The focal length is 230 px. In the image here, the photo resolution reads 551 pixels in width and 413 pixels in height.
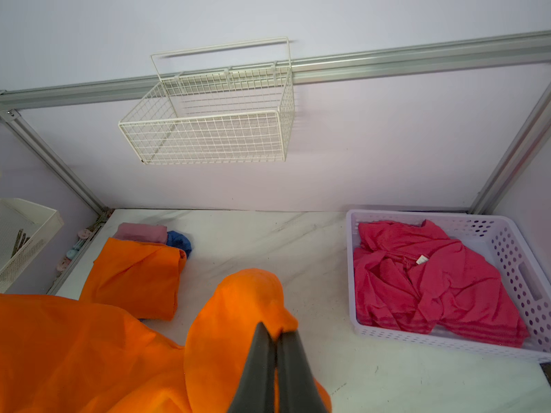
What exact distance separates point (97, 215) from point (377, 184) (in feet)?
3.152

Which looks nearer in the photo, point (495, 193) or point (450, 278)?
point (450, 278)

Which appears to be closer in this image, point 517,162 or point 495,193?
point 517,162

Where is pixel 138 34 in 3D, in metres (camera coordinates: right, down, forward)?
(-0.254, -0.299, 0.423)

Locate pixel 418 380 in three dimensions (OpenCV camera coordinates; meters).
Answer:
(0.257, 0.293, 0.425)

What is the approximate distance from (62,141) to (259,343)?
85.4 cm

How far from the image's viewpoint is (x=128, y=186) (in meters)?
0.746

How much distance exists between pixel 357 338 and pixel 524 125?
49.7 cm

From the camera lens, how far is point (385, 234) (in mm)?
562

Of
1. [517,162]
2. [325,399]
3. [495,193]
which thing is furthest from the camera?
[495,193]

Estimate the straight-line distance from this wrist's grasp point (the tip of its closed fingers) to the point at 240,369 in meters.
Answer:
0.020

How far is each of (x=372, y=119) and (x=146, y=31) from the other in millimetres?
459

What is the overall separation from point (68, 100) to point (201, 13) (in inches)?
15.42

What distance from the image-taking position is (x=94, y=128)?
0.595m

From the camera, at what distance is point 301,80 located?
42.2 cm

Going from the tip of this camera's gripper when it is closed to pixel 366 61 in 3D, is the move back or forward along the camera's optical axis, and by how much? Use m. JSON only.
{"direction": "forward", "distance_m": 0.290}

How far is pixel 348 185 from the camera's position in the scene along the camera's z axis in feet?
1.984

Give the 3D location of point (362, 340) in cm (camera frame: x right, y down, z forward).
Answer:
(17.7, 25.2, 47.6)

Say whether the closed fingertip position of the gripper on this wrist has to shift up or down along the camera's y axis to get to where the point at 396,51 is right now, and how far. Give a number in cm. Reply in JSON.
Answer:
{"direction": "up", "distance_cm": 29.1}

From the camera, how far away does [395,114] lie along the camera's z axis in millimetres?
458

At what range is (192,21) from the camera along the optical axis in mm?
396

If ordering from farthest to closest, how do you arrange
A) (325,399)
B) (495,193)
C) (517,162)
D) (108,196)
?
1. (108,196)
2. (495,193)
3. (517,162)
4. (325,399)

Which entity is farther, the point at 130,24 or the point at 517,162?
the point at 517,162

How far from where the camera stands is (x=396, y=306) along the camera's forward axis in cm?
48.0

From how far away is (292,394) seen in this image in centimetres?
6.2

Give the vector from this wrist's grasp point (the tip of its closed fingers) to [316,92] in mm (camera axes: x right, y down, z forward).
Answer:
(81, -257, 354)

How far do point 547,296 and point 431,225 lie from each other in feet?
0.658
